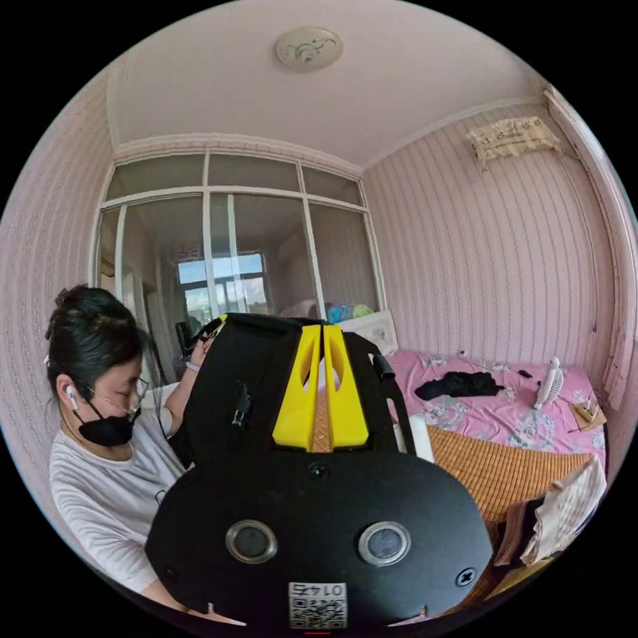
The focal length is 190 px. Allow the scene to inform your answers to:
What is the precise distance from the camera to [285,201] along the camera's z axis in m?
1.653

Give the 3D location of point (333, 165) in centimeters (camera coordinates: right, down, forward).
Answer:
(19.8, -200.5, 181.6)

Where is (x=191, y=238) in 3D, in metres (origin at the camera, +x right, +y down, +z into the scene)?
(-1.046, -0.731, 1.248)

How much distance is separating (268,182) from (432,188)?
1.830m

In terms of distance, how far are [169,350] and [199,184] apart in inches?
57.30

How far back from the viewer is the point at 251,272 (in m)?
1.592

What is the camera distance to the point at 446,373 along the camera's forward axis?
5.006ft

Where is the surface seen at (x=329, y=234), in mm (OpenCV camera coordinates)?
(140, -1085, 2053)

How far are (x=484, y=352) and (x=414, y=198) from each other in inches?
78.05

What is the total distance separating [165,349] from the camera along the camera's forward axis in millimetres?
1268

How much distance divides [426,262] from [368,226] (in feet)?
3.123

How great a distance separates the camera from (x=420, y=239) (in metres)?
1.915

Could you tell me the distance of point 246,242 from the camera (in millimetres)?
1523

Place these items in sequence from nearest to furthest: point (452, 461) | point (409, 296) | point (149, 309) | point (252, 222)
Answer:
point (452, 461), point (149, 309), point (252, 222), point (409, 296)

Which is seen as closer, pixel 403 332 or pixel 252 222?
pixel 252 222

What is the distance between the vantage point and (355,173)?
208.4 cm

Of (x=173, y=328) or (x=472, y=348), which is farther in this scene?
(x=472, y=348)

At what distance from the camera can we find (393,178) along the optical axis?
6.185 ft

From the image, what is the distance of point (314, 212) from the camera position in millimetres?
1881

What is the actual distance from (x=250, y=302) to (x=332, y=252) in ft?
3.732

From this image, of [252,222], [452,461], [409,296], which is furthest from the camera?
[409,296]

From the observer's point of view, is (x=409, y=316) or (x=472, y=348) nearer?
(x=472, y=348)

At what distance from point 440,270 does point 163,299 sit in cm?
277.4
